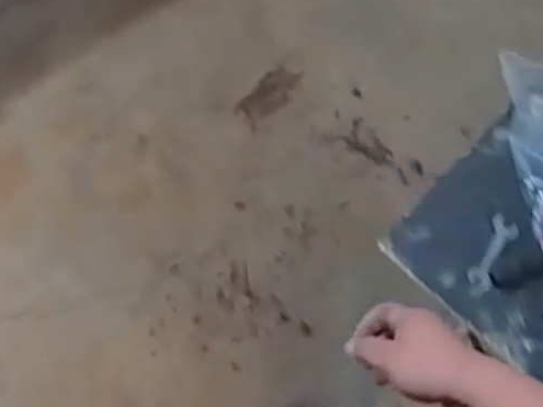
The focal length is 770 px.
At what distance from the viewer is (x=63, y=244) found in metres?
1.627

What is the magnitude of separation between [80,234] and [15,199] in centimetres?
15.8

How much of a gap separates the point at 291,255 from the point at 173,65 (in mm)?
499

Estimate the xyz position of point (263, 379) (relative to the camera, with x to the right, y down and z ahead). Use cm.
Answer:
(-1.4, 34.2, 155.2)

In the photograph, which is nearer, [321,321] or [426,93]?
[321,321]

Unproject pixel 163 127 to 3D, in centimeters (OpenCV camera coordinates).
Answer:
(-23.9, -17.1, 171.8)

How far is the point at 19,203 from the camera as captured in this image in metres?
1.643

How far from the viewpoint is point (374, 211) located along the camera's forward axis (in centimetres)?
167.7

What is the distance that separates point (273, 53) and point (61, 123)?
21.00 inches

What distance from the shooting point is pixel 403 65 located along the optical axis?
5.824 feet

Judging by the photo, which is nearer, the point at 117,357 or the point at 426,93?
the point at 117,357

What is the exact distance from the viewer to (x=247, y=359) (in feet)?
5.134

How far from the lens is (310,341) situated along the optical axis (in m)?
1.592

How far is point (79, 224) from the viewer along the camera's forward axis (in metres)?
1.639

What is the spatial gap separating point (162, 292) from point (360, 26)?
753 millimetres

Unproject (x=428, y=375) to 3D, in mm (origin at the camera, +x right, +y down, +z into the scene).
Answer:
(133, 145, 666)

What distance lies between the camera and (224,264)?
5.431 feet

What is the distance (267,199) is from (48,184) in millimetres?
469

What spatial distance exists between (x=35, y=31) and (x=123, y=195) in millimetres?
513

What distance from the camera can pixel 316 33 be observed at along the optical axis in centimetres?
180.5
